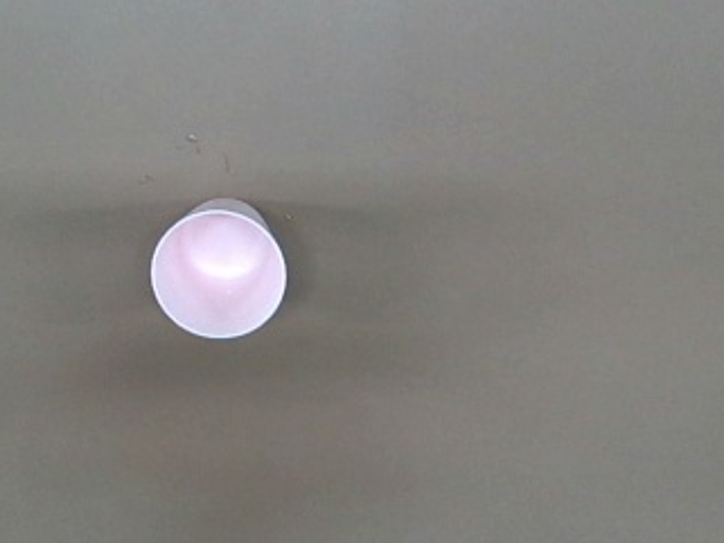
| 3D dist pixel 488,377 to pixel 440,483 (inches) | 4 |
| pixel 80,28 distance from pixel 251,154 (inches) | 5 |
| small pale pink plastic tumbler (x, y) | 222,271 |
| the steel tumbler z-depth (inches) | Not found |
